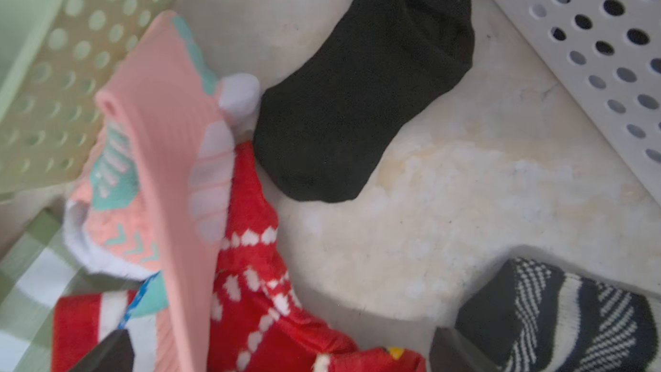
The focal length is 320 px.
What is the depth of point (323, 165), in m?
0.184
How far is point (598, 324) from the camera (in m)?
0.174
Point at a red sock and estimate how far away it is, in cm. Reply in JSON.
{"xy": [258, 295], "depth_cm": 18.8}
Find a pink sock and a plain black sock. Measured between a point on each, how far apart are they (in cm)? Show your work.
Pink sock: at (168, 125), depth: about 13.1 cm
Plain black sock: at (368, 70), depth: about 18.2 cm
Offset across the image: about 10.0 cm
Depth offset = 18.2 - 13.1 = 5.1 cm
Distance = sqrt(offset across the image^2 + depth offset^2) = sqrt(10.0^2 + 5.1^2) = 11.2 cm
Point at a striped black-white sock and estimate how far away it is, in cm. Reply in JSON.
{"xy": [577, 334], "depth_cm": 17.5}
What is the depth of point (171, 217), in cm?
13.1
